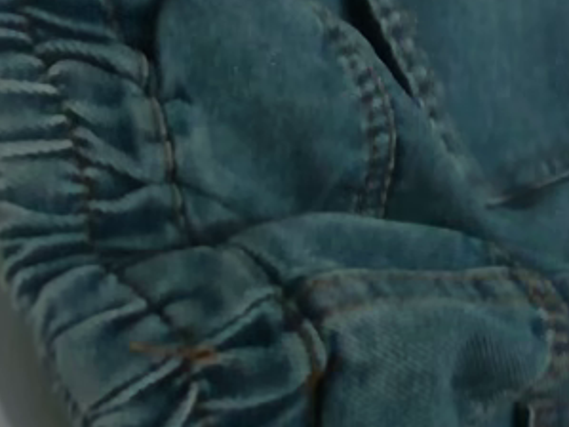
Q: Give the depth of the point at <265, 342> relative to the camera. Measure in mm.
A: It's 258 millimeters away.
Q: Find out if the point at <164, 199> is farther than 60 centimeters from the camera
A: No.
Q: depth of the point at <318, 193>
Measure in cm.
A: Its depth is about 31.0 centimeters.
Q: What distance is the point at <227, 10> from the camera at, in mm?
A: 308 millimeters from the camera.
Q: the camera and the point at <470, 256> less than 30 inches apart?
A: Yes.
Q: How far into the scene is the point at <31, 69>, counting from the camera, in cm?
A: Depth: 27.2 centimeters.
